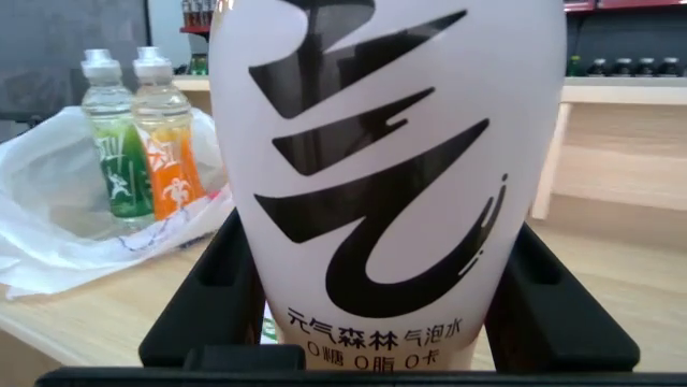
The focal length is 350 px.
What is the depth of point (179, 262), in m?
0.407
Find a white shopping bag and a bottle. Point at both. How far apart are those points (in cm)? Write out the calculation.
White shopping bag: pixel (66, 243), depth ≈ 41.8 cm
Bottle: pixel (161, 108), depth ≈ 40.7 cm
Difference across the image ≈ 20.0 cm
Depth difference = 41.8 - 40.7 = 1.1 cm
Total distance = √(difference across the image² + depth difference²) = √(20.0² + 1.1²) = 20.0 cm
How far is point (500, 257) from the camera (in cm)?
7.6
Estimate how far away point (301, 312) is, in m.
0.079
